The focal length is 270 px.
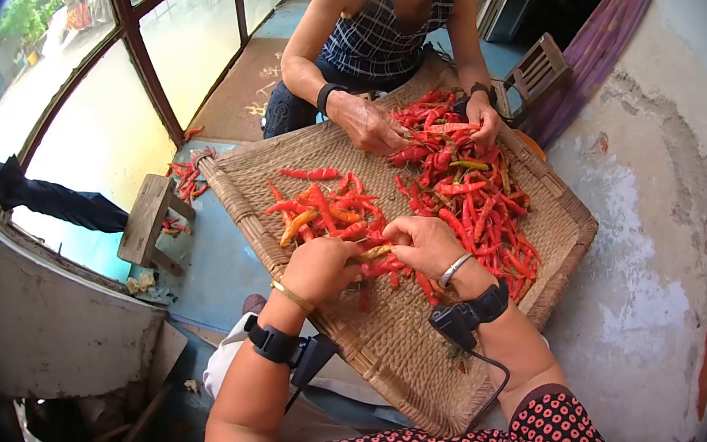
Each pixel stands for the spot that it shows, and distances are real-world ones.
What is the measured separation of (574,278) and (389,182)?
643 mm

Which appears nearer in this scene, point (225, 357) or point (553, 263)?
point (225, 357)

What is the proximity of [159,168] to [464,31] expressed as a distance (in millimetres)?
1084

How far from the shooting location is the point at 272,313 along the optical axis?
275 mm

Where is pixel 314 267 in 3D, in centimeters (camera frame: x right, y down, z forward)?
(-4.4, 5.3, 30.4)

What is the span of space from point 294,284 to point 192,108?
1.117 meters

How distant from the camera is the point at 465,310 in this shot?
0.943 feet

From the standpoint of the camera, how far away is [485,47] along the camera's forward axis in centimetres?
163.4

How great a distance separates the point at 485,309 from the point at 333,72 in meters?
0.717

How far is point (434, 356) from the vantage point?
15.77 inches

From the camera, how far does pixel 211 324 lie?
73.3 centimetres

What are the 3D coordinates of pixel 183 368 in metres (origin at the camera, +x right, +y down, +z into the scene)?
(-0.494, 0.427, 0.590)

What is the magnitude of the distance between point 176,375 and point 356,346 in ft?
2.142

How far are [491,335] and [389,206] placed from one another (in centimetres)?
29.9

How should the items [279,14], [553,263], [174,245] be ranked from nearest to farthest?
[553,263] < [174,245] < [279,14]

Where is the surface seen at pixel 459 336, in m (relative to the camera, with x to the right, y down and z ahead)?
(0.123, 0.137, 0.283)

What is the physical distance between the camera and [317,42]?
471 millimetres

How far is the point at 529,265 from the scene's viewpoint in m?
0.507

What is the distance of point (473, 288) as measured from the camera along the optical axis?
275mm

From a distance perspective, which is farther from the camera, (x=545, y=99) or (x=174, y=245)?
(x=174, y=245)

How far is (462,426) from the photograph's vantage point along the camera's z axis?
0.846ft

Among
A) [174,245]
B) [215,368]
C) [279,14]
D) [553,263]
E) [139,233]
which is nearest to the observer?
[215,368]

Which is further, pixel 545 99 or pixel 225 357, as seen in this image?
pixel 545 99
